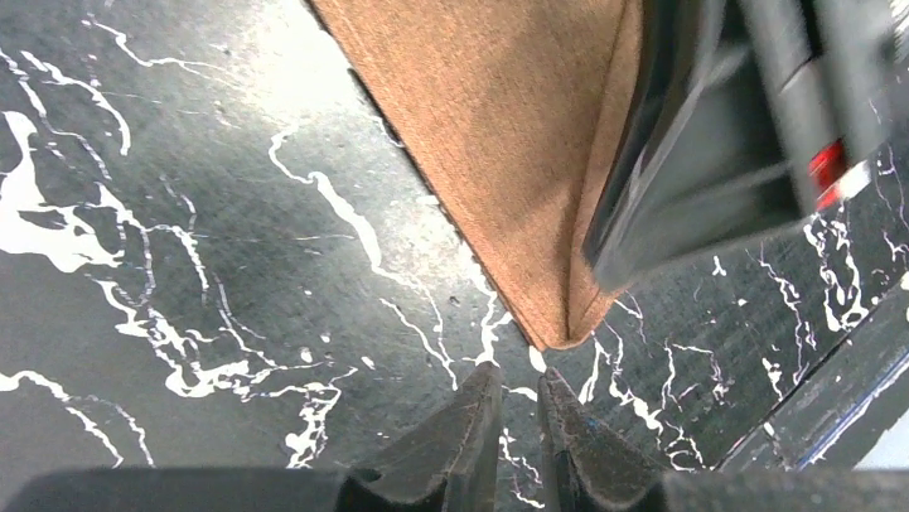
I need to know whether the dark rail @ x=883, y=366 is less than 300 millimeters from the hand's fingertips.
no

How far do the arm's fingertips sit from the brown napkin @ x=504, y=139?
Around 14.7 centimeters, I'd say.

